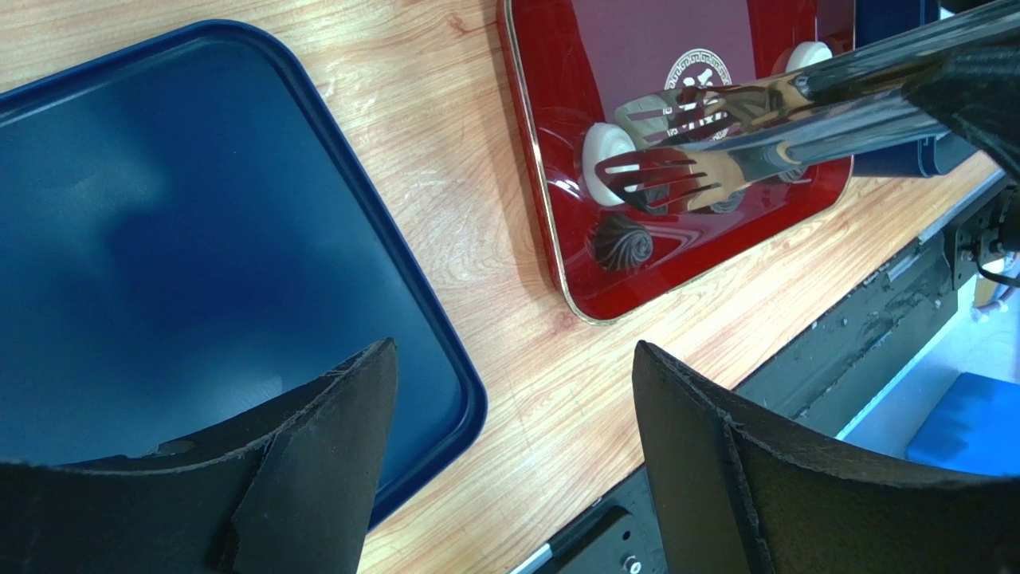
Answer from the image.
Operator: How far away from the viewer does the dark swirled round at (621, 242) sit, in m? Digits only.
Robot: 0.253
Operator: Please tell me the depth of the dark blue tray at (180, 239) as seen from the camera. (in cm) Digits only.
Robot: 16.9
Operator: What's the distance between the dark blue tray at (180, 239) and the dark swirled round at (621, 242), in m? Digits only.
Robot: 0.183
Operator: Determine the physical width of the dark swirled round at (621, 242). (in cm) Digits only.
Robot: 2.9
